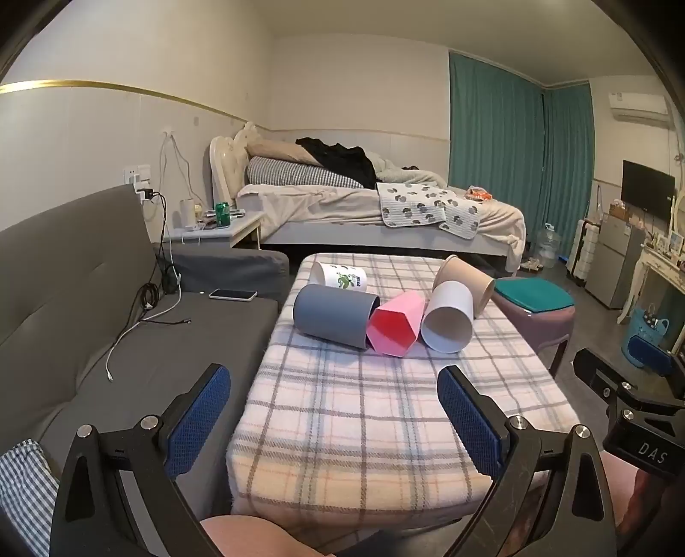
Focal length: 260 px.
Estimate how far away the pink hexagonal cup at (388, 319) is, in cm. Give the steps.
True span ≈ 6.1 cm
Opposite edges: (371, 316), (419, 327)
Span in the image = √((419 - 371)² + (327 - 316)²) = 49 px
Depth = focal length · true span / span in the image = 260 · 6.1 / 49 = 32.4 cm
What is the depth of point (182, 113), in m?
0.98
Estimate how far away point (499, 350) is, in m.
0.32
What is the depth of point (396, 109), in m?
2.39
